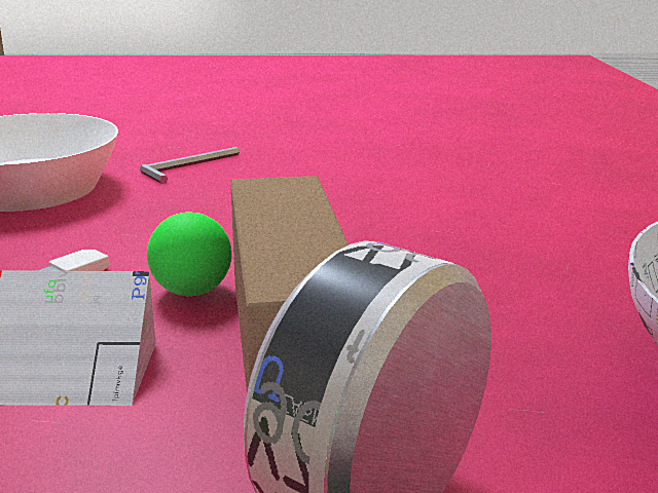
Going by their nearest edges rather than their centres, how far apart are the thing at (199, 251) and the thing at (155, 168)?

14.7 cm

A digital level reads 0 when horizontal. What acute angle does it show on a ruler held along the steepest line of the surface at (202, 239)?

50 degrees

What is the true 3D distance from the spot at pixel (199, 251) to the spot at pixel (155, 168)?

21.0 cm

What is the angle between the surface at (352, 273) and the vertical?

78 degrees

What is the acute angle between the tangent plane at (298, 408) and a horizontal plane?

69 degrees

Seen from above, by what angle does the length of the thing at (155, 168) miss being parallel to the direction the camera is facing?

51 degrees

